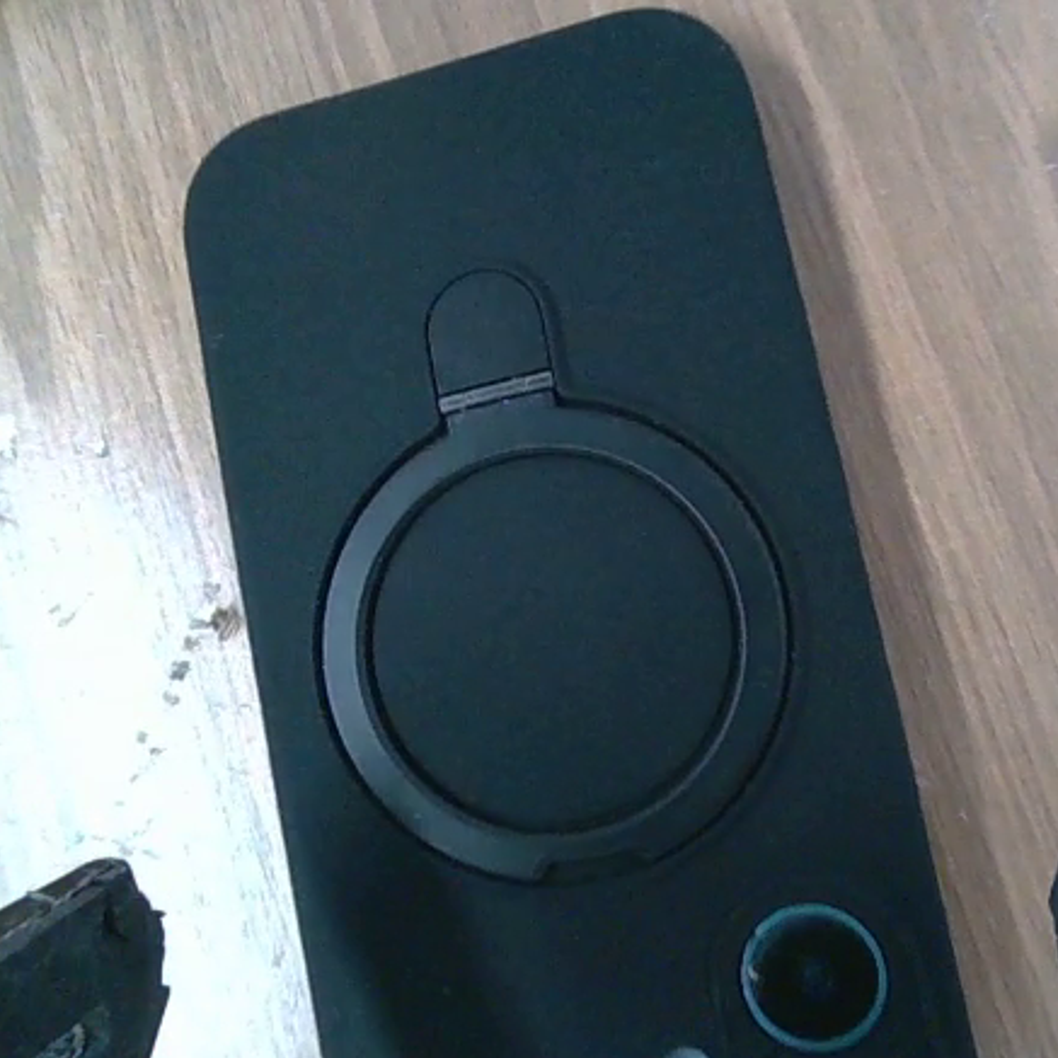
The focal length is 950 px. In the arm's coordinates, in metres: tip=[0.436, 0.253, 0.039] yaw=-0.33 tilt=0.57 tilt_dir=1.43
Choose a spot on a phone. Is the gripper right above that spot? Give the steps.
Phone: pixel (809, 969)
Going straight down, the gripper lands at: (620, 883)
Error right in the picture ~ 0.021 m
Error up in the picture ~ -0.009 m
Picture right, in the arm's axes = (cos(yaw), sin(yaw)) = (cos(-0.33), sin(-0.33)) = (0.946, -0.324)
Picture up, in the arm's axes = (-sin(yaw), cos(yaw)) = (0.324, 0.946)
Move = error right * picture right + error up * picture up = 0.021 * (0.946, -0.324) + (-0.009) * (0.324, 0.946) = (0.017, -0.015) m
Target = tip + move = (0.436, 0.253) + (0.017, -0.015) = (0.453, 0.238) m
Length of the move = sqrt(0.017**2 + (-0.015)**2) = 0.023 m
Lined up (within 0.02 m)? 0.023 >= 0.02, so no
